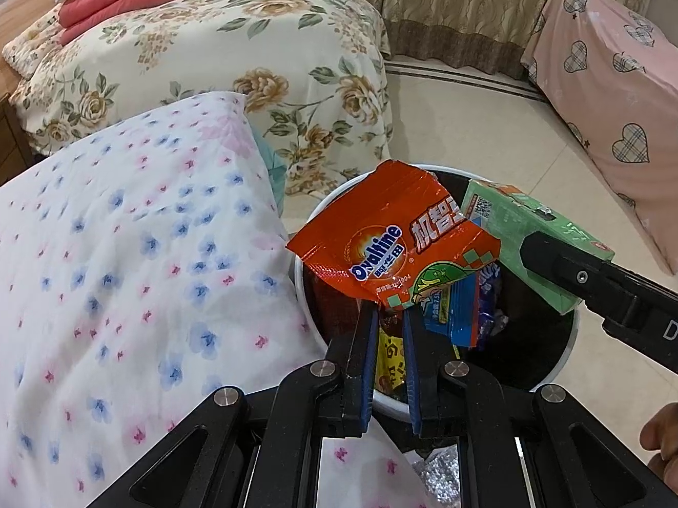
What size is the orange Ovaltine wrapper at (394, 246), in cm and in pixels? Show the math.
True size: about 5.1 cm
Endpoints: (347, 295), (448, 193)
Size in the image = sqrt((448 - 347)^2 + (295 - 193)^2) = 144 px
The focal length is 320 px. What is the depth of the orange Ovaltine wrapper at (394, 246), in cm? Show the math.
Distance from the camera = focal length * true size / size in the image = 320 * 5.1 / 144 = 11.3 cm
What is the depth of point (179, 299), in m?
0.14
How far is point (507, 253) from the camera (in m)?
0.15
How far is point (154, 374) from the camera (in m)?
0.11
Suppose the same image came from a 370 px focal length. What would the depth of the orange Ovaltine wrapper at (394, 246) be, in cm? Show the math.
Distance from the camera = focal length * true size / size in the image = 370 * 5.1 / 144 = 13.1 cm
